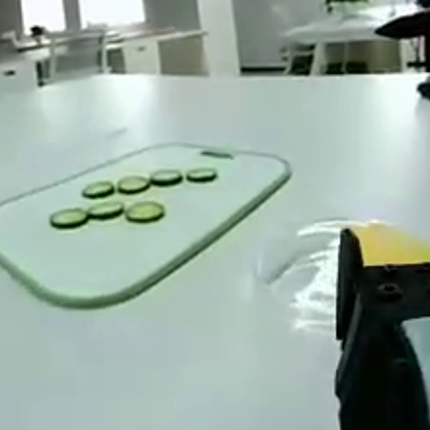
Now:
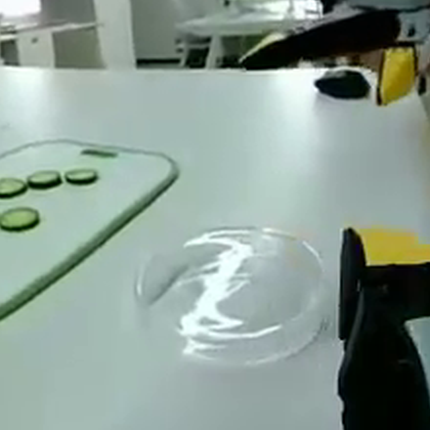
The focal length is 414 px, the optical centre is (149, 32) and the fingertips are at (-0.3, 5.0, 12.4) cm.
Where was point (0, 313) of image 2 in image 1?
[122, 296]
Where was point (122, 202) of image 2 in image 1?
[240, 197]
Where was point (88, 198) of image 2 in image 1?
[209, 194]
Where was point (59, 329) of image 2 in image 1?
[181, 308]
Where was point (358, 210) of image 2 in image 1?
out of view
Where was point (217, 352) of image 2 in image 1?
[326, 327]
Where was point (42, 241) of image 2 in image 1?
[164, 232]
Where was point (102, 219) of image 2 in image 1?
[222, 213]
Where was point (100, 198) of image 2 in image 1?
[220, 194]
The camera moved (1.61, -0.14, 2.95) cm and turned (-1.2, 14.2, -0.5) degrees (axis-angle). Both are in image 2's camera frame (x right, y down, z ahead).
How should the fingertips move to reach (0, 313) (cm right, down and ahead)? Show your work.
In image 1: (122, 296)
Lens distortion: too large to triangulate
Estimated depth ≈ 18.4 cm
Right of the camera ≈ -8.5 cm
Down from the camera ≈ 16.0 cm
From the fingertips = (right, down, depth) - fingertips = (-8.5, 16.0, 18.4) - (-0.3, 5.0, 12.4) = (-8.2, 11.0, 6.0) cm
Between the fingers? no
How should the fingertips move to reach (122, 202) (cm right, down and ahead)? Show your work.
In image 1: (240, 197)
Lens distortion: too large to triangulate
Estimated depth ≈ 31.9 cm
Right of the camera ≈ -2.3 cm
Down from the camera ≈ 13.9 cm
From the fingertips = (right, down, depth) - fingertips = (-2.3, 13.9, 31.9) - (-0.3, 5.0, 12.4) = (-2.0, 8.9, 19.5) cm
Between the fingers? no
